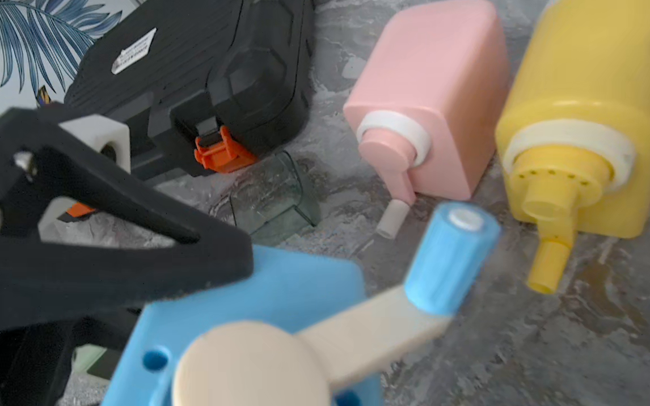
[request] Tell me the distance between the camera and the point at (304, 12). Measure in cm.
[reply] 36.4 cm
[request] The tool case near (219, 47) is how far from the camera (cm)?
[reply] 31.7 cm
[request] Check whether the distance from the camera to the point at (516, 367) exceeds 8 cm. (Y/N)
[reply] Y
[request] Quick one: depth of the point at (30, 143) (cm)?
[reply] 8.9 cm
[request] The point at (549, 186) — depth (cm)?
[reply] 15.9 cm
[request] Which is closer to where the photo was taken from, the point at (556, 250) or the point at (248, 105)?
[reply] the point at (556, 250)
